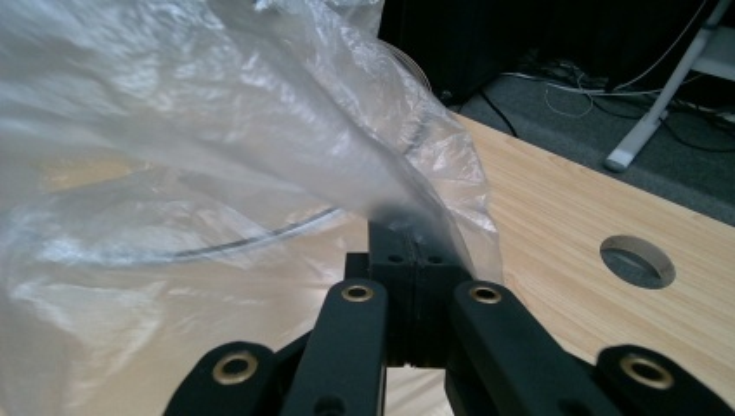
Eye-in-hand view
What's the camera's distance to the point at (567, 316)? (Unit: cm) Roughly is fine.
25 cm

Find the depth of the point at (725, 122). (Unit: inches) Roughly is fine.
58 in

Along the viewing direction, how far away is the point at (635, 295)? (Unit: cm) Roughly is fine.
26 cm

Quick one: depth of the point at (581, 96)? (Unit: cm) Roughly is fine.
165 cm

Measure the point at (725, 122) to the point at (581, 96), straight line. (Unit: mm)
522 mm

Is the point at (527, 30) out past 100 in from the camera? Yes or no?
no

